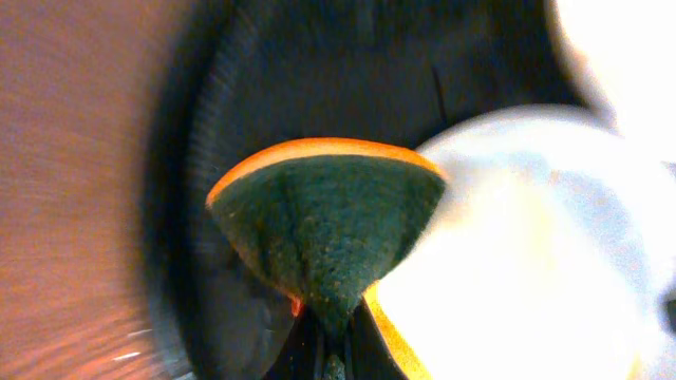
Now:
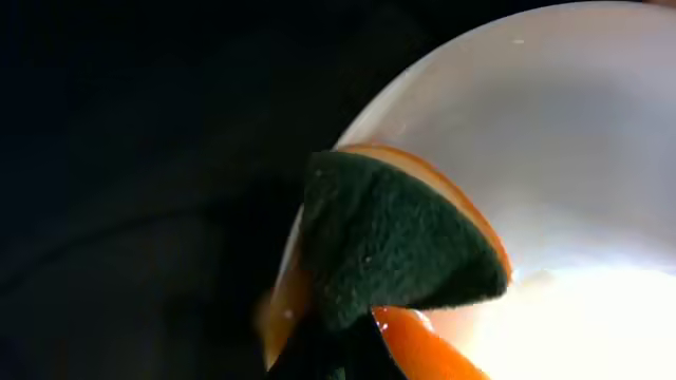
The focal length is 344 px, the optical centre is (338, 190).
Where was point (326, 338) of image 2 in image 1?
on the gripper
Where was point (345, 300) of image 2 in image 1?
on the gripper
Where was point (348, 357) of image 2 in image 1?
on the gripper
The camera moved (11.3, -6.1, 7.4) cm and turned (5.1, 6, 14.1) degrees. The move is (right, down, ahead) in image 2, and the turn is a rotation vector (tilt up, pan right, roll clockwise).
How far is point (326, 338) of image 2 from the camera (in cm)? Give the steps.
In image 1: it moves with the camera, so can't triangulate
Depth by eye ≈ 6.8 cm
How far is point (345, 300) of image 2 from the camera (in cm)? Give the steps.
In image 1: it moves with the camera, so can't triangulate
Depth by eye ≈ 7.7 cm
